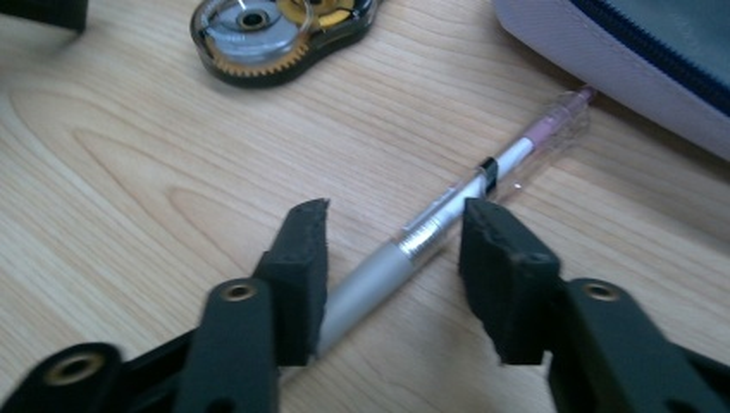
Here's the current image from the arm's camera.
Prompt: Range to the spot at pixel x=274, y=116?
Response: 13.8 cm

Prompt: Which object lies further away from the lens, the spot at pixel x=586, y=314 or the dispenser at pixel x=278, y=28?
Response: the dispenser at pixel x=278, y=28

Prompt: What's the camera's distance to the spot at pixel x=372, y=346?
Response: 9.9 cm

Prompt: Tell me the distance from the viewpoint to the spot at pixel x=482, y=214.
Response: 8.4 cm

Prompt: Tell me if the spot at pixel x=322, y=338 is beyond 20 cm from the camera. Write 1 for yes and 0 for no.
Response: 0

